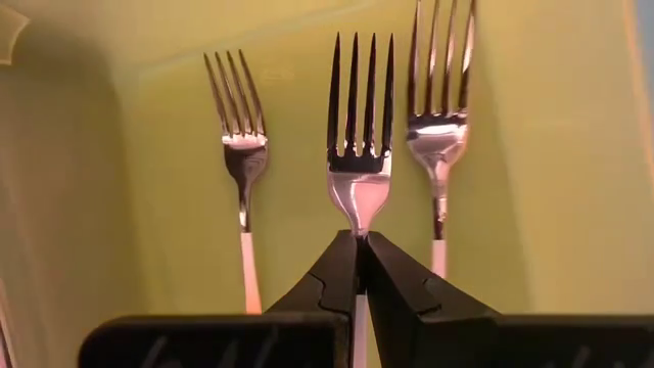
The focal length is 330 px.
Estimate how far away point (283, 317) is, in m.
0.04
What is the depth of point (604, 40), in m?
0.13
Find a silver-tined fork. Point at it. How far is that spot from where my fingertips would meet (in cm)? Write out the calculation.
Where the fingertips would meet: pixel (360, 245), depth ≈ 11.0 cm
Silver-tined fork: pixel (436, 132), depth ≈ 13.5 cm
Forward = object depth - fingertip depth = 13.5 - 11.0 = 2.5 cm
Right of the fingertips ≈ 3.4 cm
Down from the fingertips ≈ -4.1 cm
Distance = √(forward² + right² + down²) = √(2.5² + 3.4² + (-4.1)²) = 5.9 cm
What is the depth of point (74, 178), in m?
0.15
